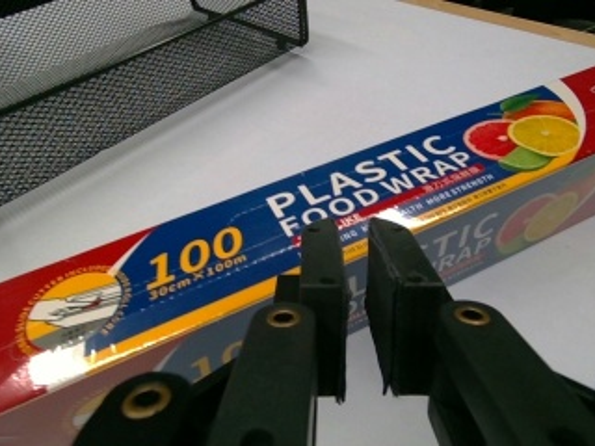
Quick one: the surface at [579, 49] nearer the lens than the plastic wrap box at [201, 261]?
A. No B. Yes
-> A
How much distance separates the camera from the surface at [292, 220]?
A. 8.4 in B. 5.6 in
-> B
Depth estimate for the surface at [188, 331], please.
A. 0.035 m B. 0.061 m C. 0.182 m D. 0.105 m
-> D
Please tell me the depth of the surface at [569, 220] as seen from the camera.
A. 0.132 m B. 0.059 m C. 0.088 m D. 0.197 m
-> D
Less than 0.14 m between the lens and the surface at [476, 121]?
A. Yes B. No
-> B
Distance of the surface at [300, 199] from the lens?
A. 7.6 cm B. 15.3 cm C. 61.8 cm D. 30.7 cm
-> B
